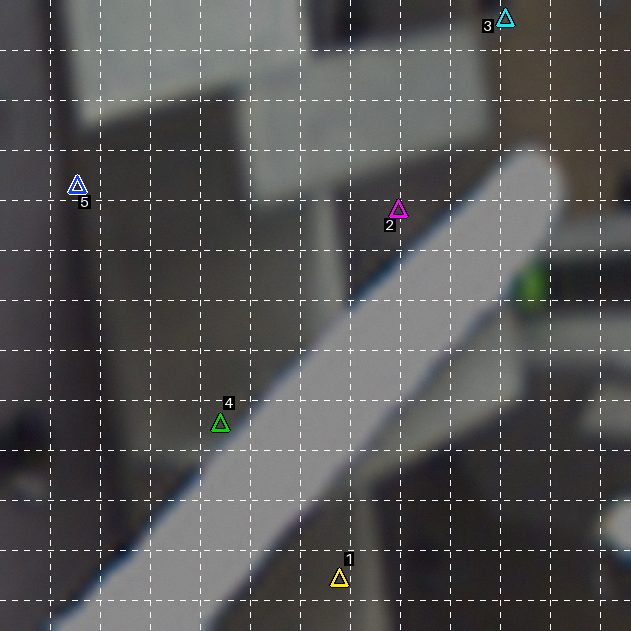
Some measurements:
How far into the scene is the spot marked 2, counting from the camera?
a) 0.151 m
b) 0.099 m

a

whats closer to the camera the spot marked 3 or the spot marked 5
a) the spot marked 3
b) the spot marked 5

b

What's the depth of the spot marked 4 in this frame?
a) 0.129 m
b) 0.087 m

a

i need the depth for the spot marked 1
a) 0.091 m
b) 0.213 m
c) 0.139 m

c

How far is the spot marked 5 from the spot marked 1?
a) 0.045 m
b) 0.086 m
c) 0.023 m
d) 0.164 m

a

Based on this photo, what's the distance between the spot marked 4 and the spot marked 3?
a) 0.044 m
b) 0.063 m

b

